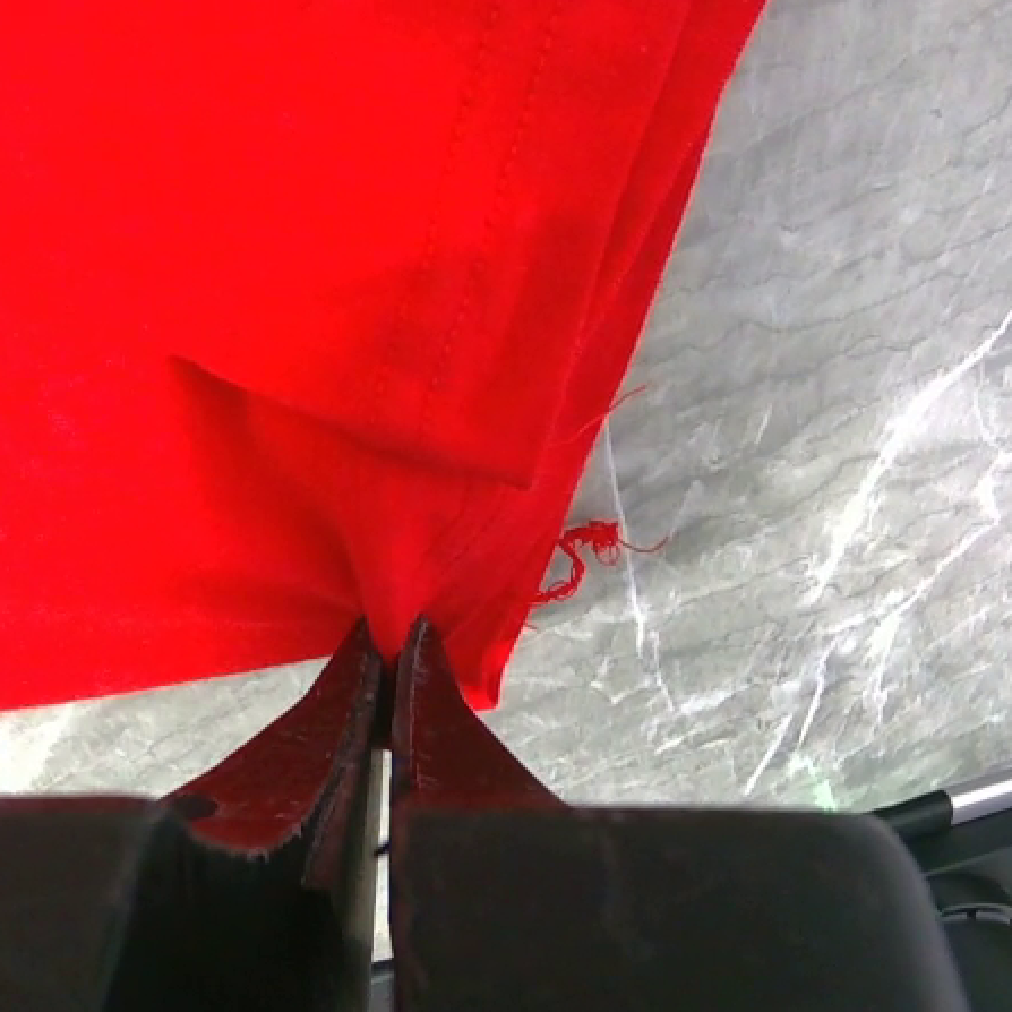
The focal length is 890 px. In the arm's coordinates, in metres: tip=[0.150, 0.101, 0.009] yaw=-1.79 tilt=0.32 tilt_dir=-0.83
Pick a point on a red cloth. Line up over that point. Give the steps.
Red cloth: at (141, 342)
Where the gripper would land: (392, 630)
Gap right in the image ≈ -0.032 m
Gap up in the image ≈ 0.054 m
Image right, in the arm's axes = (cos(yaw), sin(yaw)) = (cos(-1.79), sin(-1.79)) = (-0.217, -0.976)
Image up, in the arm's axes = (-sin(yaw), cos(yaw)) = (0.976, -0.217)
Move = gap right × image right + gap up × image up = -0.032 × (-0.217, -0.976) + 0.054 × (0.976, -0.217) = (0.060, 0.020) m
New position = tip + move = (0.150, 0.101) + (0.060, 0.020) = (0.210, 0.121) m
Length of the move = √(0.060² + 0.020²) = 0.063 m
Lined up before moving (within 0.02 m)? 0.063 ≥ 0.02, so no
